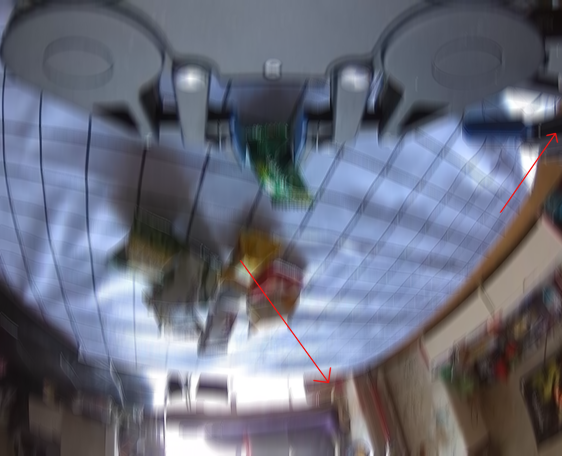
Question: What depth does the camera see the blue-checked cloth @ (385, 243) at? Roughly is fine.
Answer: Roughly 0.25 m

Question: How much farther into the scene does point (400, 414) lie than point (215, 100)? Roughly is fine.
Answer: Roughly 1.95 m

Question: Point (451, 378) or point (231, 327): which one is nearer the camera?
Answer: Point (231, 327)

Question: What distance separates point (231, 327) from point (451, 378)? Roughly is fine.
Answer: Roughly 2.51 m

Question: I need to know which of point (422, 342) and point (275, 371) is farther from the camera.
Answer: Point (422, 342)

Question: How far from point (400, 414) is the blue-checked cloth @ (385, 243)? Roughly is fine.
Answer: Roughly 2.81 m

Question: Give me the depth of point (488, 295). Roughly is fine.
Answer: Roughly 1.57 m

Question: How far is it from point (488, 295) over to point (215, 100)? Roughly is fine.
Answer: Roughly 2.18 m

